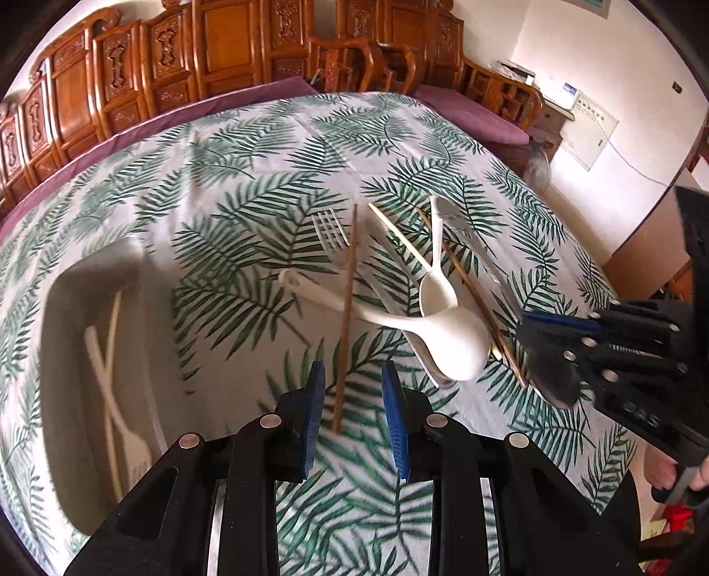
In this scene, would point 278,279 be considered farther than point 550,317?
Yes

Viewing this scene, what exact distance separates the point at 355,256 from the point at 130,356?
0.694ft

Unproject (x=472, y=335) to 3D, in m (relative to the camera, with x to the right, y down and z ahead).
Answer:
(0.086, 0.024, 0.184)

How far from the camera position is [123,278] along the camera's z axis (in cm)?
17.7

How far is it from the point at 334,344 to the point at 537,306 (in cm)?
20.6

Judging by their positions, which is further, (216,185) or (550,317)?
(216,185)

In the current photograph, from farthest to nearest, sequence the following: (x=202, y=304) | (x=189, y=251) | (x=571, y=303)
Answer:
1. (x=571, y=303)
2. (x=189, y=251)
3. (x=202, y=304)

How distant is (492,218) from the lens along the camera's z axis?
0.295 metres

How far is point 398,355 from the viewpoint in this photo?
193 millimetres

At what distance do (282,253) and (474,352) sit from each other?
0.574ft

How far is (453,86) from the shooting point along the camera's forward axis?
1.048 metres

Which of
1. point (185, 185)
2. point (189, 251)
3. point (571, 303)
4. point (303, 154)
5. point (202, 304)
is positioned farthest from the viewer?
point (303, 154)

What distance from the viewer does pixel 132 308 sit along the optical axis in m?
0.177

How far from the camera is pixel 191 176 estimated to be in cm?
27.5

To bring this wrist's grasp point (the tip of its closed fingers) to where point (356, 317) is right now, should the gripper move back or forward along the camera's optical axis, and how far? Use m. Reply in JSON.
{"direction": "forward", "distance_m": 0.074}

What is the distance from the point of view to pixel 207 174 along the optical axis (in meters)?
0.279

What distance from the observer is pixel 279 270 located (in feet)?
0.717

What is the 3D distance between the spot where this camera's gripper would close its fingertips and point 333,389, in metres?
0.053

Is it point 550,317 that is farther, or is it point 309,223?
point 309,223

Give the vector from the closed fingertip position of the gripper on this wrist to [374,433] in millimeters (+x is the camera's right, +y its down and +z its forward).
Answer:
(14, 51, 33)

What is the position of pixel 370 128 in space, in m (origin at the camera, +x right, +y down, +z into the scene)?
(0.027, -0.282, 0.379)

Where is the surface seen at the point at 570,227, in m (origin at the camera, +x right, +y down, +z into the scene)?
(1.351, -0.466, 1.260)

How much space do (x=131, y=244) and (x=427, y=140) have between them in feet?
1.421

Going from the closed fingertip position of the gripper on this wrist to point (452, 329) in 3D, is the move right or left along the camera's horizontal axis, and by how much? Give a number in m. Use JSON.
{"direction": "right", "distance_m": 0.069}

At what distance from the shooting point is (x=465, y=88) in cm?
102.4

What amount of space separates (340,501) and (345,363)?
9.5cm

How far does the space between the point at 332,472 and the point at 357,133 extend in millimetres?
426
